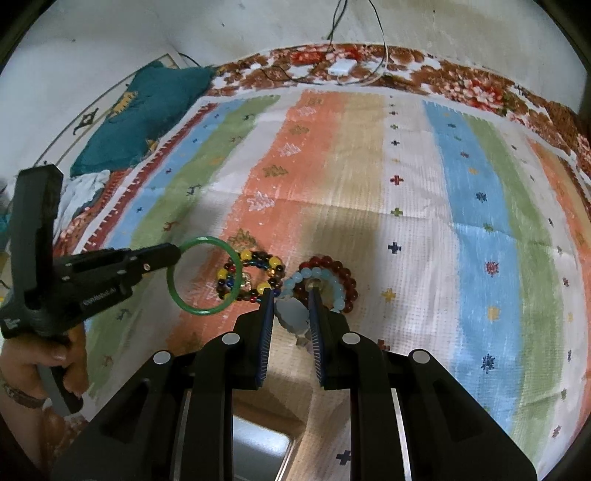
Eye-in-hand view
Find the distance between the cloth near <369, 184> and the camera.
0.309 m
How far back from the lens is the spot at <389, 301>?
0.217 m
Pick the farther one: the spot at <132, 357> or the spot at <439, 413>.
the spot at <132, 357>
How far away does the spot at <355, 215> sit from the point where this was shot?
0.283 m
